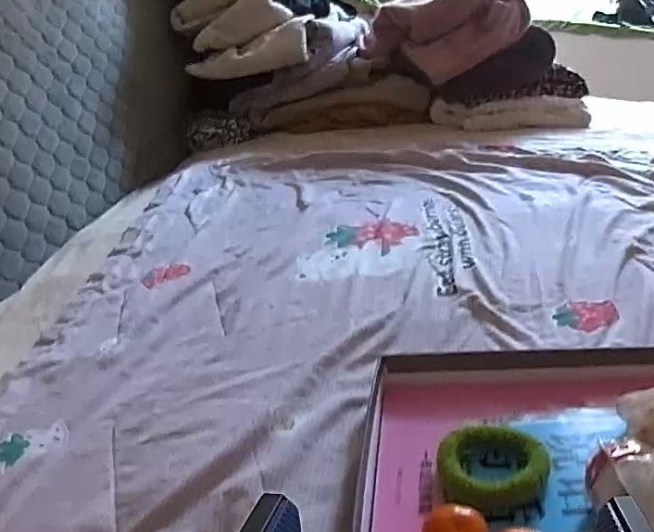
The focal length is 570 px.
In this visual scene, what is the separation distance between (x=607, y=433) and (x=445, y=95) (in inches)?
41.26

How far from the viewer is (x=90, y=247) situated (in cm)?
81.9

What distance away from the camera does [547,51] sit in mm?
1206

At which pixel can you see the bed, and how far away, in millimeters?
(110, 370), 522 millimeters

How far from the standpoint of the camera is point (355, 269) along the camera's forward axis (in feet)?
2.12

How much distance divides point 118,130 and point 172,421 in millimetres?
854

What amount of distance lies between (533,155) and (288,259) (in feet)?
1.61

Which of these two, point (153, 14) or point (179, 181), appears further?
point (153, 14)

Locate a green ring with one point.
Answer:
(492, 465)

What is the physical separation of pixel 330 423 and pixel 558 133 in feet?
3.26

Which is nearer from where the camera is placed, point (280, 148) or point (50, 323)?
point (50, 323)

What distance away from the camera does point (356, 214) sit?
78.7 cm

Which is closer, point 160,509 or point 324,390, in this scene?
point 160,509

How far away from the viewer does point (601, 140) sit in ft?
3.52

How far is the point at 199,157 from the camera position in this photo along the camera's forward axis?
4.283ft

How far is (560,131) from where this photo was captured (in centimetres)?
119.0

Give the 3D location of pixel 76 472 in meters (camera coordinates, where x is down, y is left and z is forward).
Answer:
(0.148, 0.203, 0.397)

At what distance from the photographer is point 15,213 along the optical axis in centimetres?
80.9

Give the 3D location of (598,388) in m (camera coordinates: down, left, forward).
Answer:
(0.097, -0.218, 0.416)
